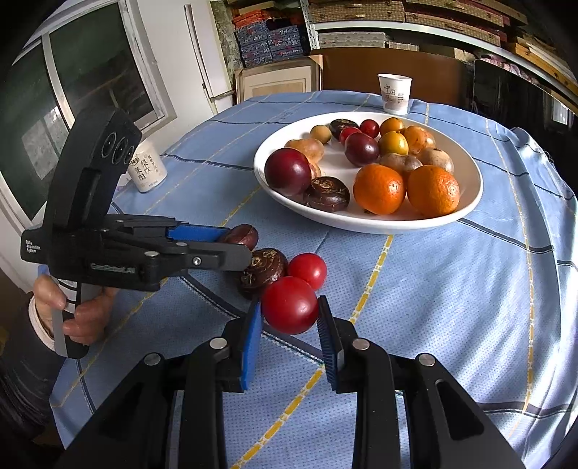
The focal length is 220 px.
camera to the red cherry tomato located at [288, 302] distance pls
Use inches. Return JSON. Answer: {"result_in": 4.3}
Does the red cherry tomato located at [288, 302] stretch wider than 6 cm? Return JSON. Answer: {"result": false}
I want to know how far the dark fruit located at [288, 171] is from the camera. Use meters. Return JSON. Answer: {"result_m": 0.167}
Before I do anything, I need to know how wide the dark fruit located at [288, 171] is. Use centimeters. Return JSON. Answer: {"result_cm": 4.0}
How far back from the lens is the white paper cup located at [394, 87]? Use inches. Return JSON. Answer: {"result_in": 12.6}
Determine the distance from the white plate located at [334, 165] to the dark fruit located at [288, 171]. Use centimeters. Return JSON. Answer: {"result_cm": 10.6}
